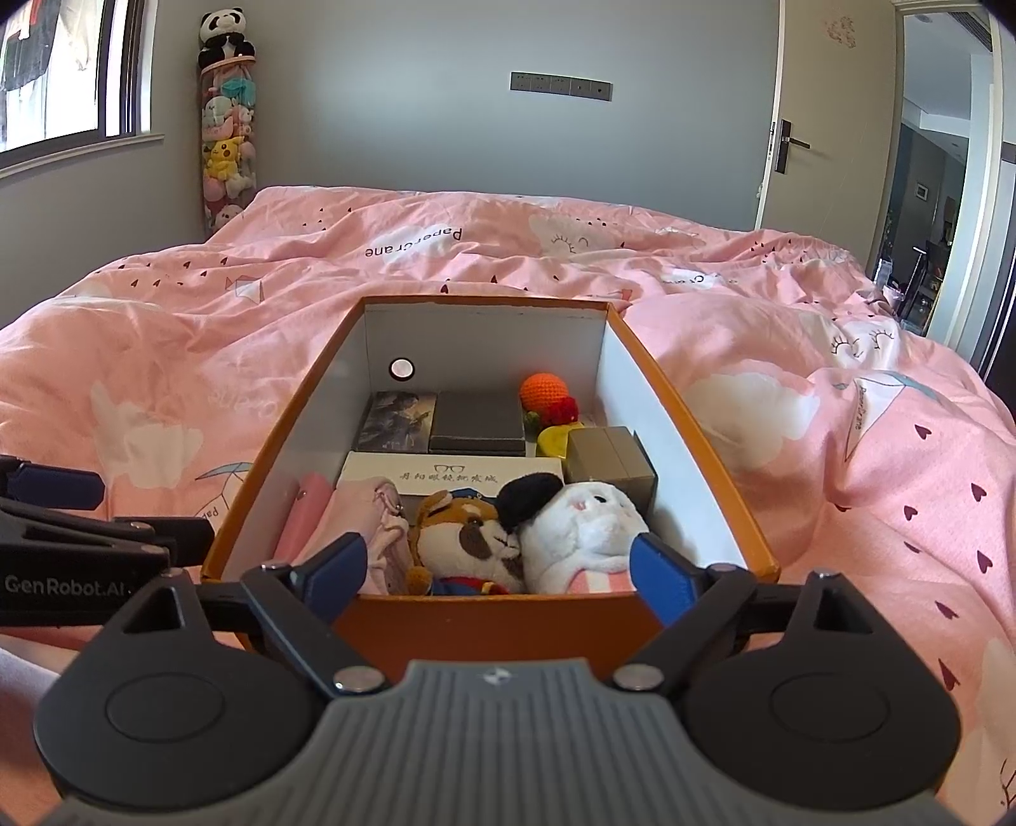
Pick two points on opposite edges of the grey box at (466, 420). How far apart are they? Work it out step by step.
Physical span ~ 7.2 cm
Edge pixels: (433, 419), (522, 422)
Span in pixels = sqrt((522 - 433)**2 + (422 - 419)**2) = 89 px
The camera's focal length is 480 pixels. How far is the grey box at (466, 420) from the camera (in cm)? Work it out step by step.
Distance from the camera = focal length * physical span / span in pixels = 480 * 7.2 / 89 = 38.8 cm
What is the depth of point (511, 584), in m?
0.243
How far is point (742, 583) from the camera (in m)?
0.083
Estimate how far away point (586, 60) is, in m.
1.572
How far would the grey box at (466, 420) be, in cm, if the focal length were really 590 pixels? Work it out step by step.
Distance from the camera = focal length * physical span / span in pixels = 590 * 7.2 / 89 = 47.7 cm
